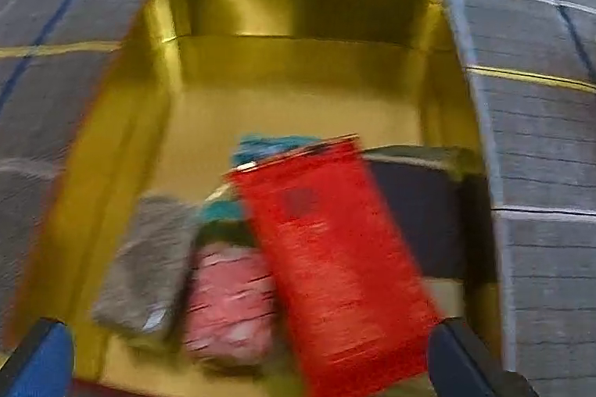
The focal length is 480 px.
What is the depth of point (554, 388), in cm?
16.8
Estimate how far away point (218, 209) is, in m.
0.211
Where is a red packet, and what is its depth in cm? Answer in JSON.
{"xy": [363, 316], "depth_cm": 16.2}
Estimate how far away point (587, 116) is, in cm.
25.3
